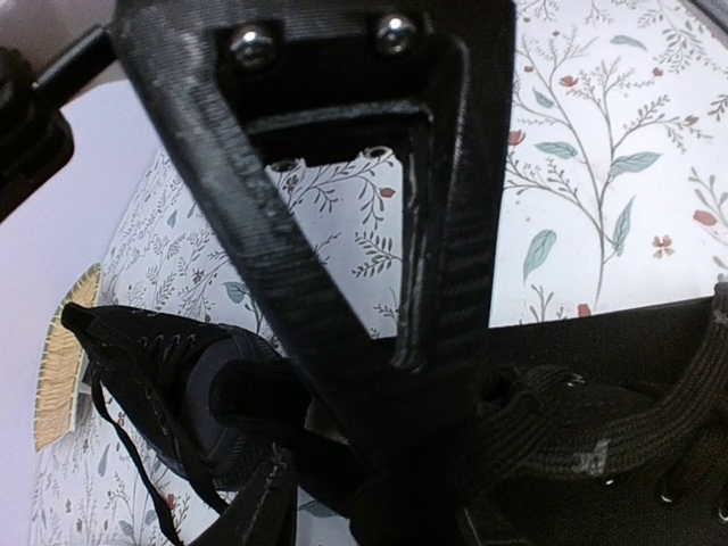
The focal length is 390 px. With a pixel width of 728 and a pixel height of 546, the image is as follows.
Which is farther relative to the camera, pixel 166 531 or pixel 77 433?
pixel 77 433

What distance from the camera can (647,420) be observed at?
2.39 inches

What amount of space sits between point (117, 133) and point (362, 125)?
64.4 centimetres

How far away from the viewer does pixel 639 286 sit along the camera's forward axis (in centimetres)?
12.4

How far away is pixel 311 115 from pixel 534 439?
71 mm

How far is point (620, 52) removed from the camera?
17.8cm

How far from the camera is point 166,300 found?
1.007ft

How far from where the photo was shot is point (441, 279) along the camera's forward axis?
0.178 ft

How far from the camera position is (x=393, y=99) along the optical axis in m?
0.06

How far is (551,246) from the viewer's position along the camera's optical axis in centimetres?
15.3

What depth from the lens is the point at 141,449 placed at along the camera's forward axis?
9.16 inches

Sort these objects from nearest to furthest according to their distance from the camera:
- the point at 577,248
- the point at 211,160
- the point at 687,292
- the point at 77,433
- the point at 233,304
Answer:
the point at 211,160, the point at 687,292, the point at 577,248, the point at 233,304, the point at 77,433

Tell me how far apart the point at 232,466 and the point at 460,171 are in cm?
14.3

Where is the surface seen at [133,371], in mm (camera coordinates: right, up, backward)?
(-137, -63, -201)

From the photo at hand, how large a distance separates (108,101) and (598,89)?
676 mm

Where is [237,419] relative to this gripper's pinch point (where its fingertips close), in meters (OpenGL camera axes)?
(-0.039, 0.005, -0.016)

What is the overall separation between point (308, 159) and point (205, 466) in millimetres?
134

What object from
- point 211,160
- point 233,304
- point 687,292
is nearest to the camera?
point 211,160

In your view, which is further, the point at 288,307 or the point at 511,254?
the point at 511,254

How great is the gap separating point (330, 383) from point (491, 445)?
3.3cm

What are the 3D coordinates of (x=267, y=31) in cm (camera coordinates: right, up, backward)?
(-1.3, 3.2, -4.5)

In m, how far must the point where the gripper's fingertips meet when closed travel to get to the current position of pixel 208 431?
0.08

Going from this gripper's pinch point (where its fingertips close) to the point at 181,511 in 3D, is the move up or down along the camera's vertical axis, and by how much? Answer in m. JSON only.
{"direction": "down", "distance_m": 0.097}

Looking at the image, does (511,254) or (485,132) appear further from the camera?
(511,254)

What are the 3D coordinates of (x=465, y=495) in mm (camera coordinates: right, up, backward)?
(19, -42, -61)

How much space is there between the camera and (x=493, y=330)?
0.12 metres

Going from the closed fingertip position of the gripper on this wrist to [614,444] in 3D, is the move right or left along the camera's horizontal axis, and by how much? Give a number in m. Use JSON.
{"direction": "right", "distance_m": 0.050}
